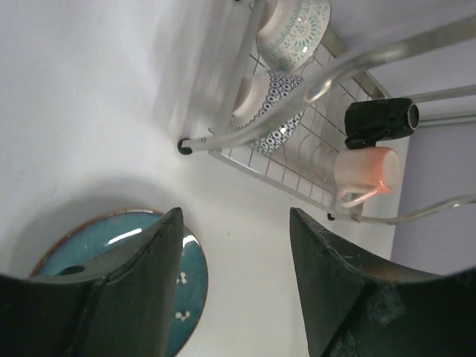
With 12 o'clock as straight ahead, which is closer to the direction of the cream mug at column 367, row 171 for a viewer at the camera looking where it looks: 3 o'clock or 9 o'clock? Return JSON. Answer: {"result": "3 o'clock"}
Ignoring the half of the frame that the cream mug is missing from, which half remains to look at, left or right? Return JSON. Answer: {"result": "right"}
